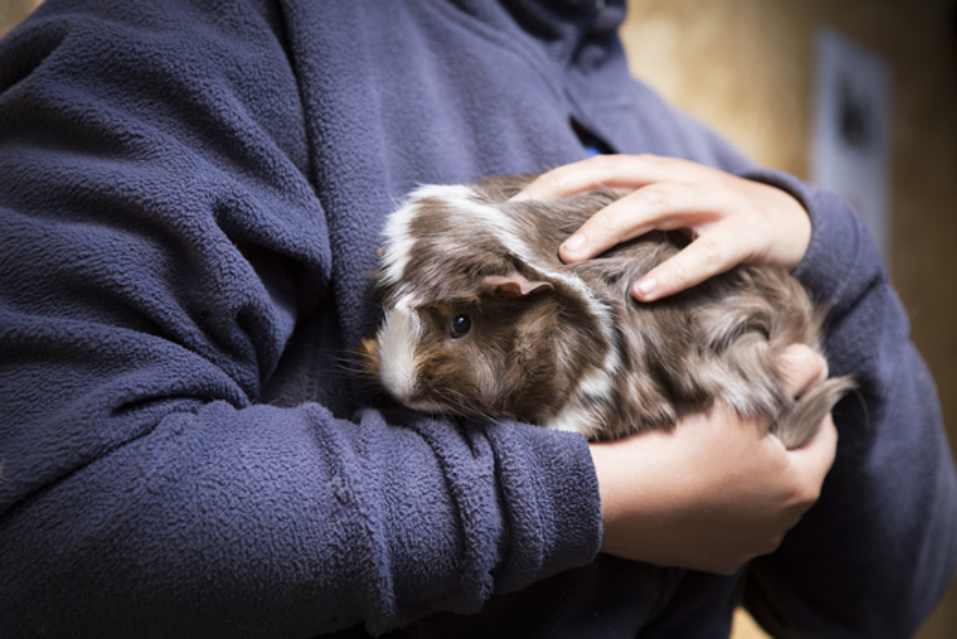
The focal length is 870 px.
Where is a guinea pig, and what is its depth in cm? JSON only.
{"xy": [576, 323], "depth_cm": 40.5}
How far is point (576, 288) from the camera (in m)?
0.40
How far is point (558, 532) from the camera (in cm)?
35.3
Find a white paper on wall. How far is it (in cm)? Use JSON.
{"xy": [853, 130], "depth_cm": 104.0}
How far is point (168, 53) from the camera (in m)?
0.35
